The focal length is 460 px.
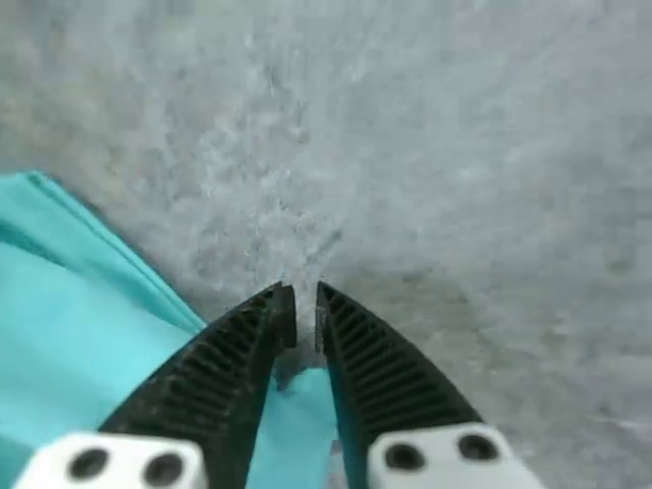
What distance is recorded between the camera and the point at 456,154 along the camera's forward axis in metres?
0.142

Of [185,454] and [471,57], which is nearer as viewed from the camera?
[185,454]

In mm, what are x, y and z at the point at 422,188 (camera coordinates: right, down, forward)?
(32, -15, 143)

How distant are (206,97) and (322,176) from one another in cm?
4.2

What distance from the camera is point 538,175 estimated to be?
143 millimetres

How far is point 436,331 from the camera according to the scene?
15.2 cm

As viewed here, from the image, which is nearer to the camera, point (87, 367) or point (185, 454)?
point (185, 454)

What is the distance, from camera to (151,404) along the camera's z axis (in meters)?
0.086

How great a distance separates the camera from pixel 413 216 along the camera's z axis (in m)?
0.145

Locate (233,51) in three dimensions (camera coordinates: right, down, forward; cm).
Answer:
(-2.6, -5.5, 13.7)

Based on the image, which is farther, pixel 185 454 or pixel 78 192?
pixel 78 192

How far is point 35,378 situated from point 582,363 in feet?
0.573

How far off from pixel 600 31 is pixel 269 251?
0.392 feet

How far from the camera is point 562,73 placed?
13.9 centimetres

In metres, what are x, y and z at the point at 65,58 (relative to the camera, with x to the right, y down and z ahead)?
(-0.075, -0.053, 0.137)

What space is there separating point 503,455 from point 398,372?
2.6cm

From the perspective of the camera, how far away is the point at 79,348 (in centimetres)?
14.1

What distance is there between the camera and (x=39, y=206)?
0.139m

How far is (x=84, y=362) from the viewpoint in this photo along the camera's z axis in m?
0.141

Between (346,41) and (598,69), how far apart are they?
2.99 inches

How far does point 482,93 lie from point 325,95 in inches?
1.85
